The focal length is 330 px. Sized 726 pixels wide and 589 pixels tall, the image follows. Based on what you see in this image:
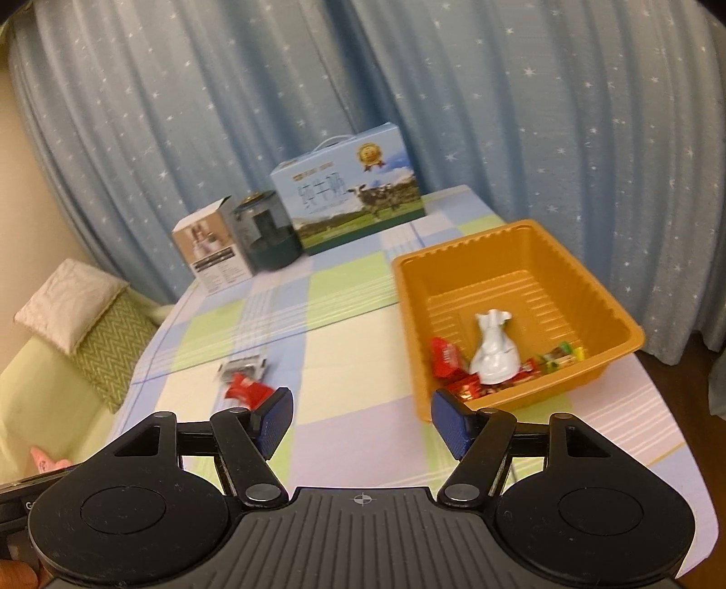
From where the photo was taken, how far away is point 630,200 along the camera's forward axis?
728mm

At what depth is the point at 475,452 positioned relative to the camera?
0.072 meters

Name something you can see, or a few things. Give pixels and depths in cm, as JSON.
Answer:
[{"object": "white pouch", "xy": [493, 351], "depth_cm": 31.8}]

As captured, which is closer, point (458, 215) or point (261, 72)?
point (458, 215)

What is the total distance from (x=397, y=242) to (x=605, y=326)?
0.432m

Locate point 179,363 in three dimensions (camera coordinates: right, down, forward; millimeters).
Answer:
(-346, 93, 577)

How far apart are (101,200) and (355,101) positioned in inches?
48.28

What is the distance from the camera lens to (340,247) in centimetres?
70.9

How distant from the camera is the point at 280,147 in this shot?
88.4 cm

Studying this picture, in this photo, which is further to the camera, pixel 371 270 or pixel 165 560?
pixel 371 270

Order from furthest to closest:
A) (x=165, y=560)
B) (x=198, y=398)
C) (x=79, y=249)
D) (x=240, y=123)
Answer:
(x=79, y=249), (x=240, y=123), (x=198, y=398), (x=165, y=560)

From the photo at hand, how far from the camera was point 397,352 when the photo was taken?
0.419m

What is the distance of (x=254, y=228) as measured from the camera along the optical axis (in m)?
0.680

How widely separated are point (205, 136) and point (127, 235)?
703 mm

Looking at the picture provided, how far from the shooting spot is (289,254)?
0.722 meters

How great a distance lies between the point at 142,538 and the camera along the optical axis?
38mm

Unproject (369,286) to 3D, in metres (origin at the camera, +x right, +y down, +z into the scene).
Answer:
(0.012, -0.046, 0.556)

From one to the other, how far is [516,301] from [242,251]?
583 millimetres
